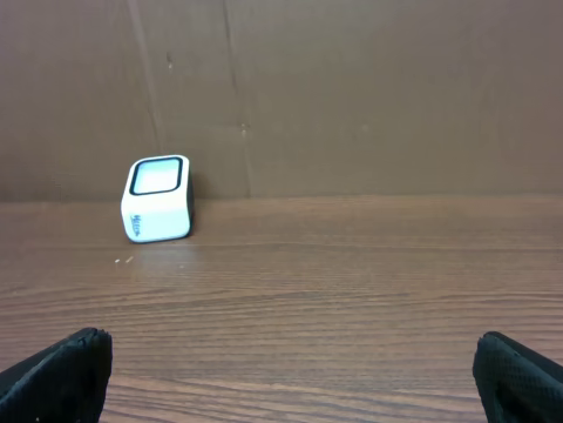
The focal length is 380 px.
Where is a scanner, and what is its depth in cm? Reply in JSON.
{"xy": [158, 196], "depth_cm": 51.8}
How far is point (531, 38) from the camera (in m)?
0.498
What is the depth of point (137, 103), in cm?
61.1
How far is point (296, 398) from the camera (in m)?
0.292
